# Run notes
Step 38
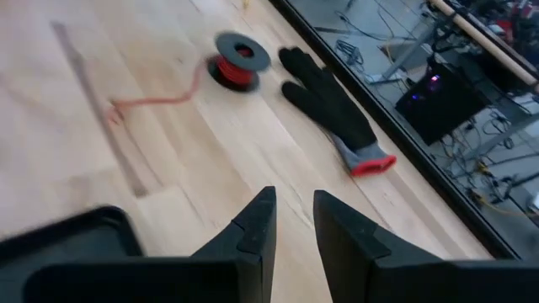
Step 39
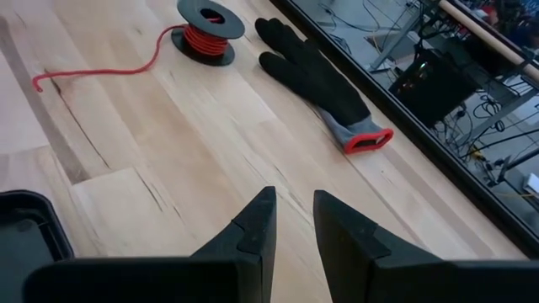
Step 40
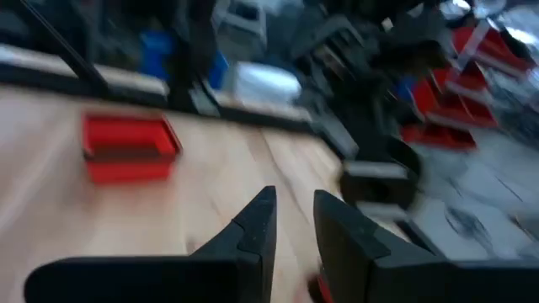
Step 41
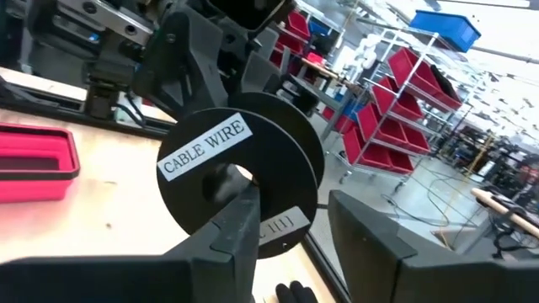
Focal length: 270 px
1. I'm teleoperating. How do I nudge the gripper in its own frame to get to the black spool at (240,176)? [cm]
2.4 cm left / 0.2 cm up / 1.7 cm forward
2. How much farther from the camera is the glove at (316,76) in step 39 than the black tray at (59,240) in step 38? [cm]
16.4 cm
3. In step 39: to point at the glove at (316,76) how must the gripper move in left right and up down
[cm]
4.2 cm right / 2.7 cm up
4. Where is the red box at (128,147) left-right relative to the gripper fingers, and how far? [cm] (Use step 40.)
22.6 cm left
